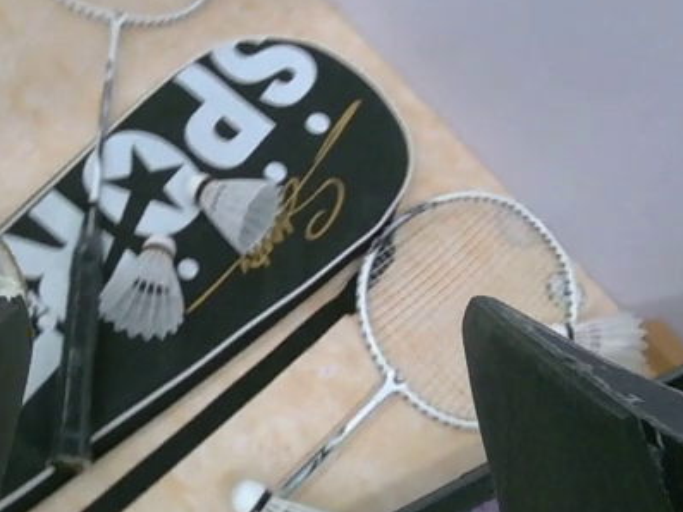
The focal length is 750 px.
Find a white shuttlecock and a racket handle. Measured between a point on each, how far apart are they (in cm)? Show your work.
White shuttlecock: at (140, 301), depth ≈ 57.7 cm
Racket handle: at (85, 284), depth ≈ 55.9 cm
Offset in the image plane ≈ 4.1 cm
Depth offset = 57.7 − 55.9 = 1.8 cm
Total distance = √(offset in the image plane² + depth offset²) = √(4.1² + 1.8²) = 4.5 cm
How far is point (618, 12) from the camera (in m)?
0.596
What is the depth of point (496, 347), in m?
0.127
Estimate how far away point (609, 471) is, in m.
0.087
